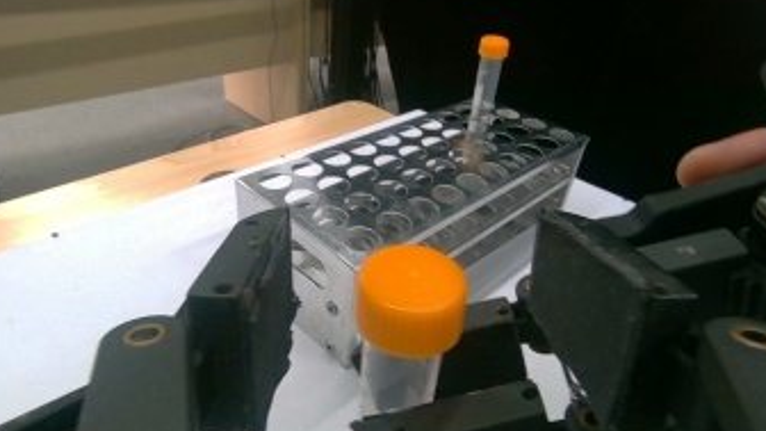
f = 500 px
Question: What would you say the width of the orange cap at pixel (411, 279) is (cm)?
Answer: 2

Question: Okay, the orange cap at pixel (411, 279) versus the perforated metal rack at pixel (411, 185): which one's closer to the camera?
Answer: orange cap

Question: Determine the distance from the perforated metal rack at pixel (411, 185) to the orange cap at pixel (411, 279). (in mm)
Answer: 203

